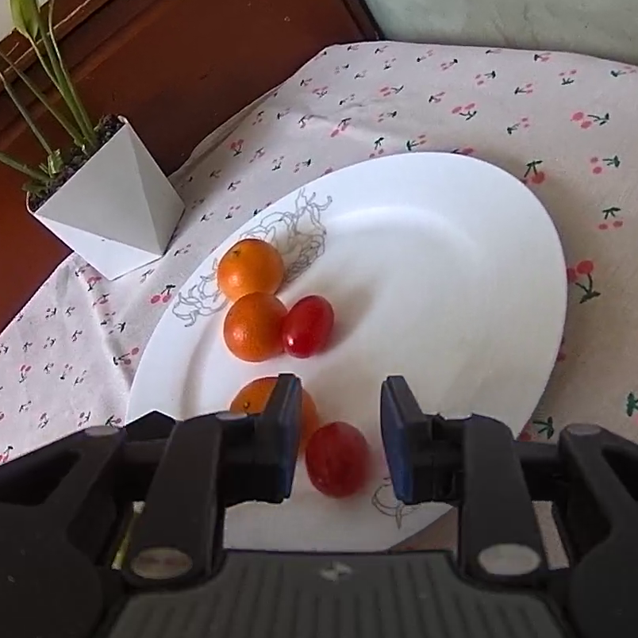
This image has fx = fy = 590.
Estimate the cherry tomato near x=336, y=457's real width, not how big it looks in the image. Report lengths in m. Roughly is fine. 0.02m
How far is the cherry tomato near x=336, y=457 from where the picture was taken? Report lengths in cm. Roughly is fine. 18cm
